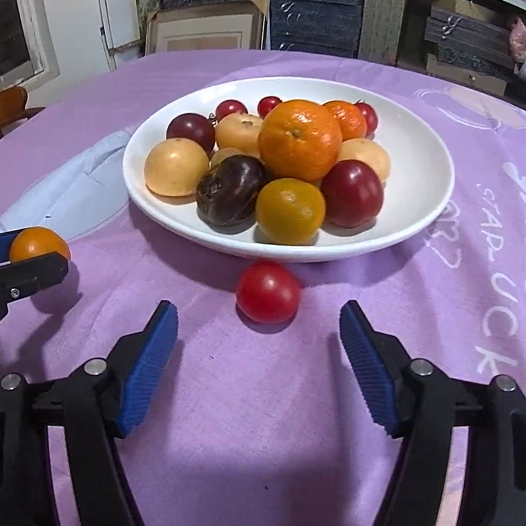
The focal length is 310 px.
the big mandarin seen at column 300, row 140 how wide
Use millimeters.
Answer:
47 millimeters
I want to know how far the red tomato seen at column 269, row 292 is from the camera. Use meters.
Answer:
0.143 meters
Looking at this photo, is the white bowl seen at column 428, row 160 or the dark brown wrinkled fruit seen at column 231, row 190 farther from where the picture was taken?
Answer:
The white bowl
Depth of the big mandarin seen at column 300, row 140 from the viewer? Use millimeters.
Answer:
157 millimeters
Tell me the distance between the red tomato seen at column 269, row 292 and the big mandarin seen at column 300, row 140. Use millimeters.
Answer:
80 millimeters
